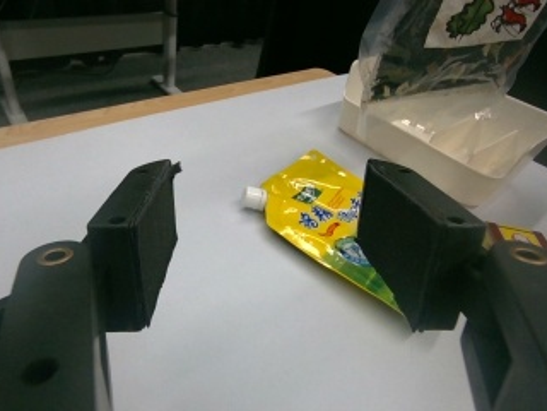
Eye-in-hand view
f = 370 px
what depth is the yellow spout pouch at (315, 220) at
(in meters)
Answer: 0.367 meters
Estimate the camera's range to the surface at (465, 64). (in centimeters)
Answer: 31.8 centimeters
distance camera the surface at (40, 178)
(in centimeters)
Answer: 34.3 centimeters
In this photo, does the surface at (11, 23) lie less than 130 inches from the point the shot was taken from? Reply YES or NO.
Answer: YES
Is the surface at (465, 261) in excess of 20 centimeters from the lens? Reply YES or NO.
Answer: NO
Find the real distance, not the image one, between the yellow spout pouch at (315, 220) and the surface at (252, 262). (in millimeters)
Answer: 83 millimeters
